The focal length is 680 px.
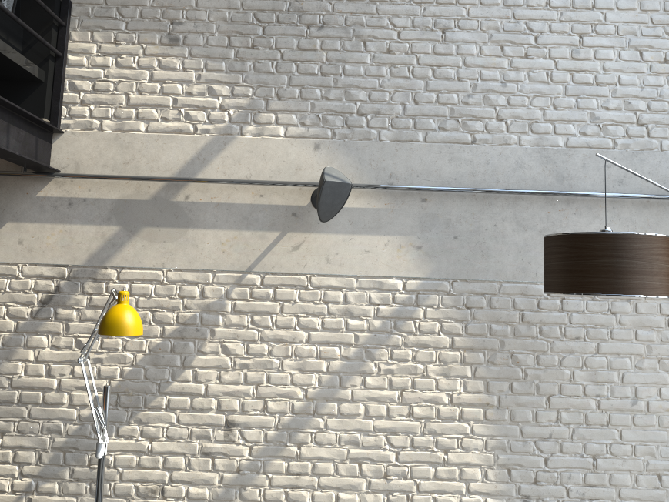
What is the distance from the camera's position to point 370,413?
3.84 m

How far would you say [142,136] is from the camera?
394 centimetres

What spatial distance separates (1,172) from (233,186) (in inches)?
51.8

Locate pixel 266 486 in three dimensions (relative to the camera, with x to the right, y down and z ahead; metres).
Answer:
(-0.37, 1.28, 3.83)

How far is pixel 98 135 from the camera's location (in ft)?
12.9

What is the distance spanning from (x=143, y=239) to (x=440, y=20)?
85.1 inches

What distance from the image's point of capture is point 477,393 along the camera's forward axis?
3.85 meters

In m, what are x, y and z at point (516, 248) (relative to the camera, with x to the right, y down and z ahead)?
(1.04, -0.02, 3.88)

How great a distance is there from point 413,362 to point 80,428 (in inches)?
73.7

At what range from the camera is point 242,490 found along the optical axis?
151 inches

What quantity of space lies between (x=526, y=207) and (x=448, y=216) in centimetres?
46

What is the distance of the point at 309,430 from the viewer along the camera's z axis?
3.84 meters

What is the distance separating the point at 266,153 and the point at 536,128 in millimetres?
1576

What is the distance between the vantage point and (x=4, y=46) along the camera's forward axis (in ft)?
11.1

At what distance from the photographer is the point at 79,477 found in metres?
3.85

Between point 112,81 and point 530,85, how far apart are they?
8.09ft

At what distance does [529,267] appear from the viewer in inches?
153

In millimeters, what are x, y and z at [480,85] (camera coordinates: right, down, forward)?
(856, -974, 3933)
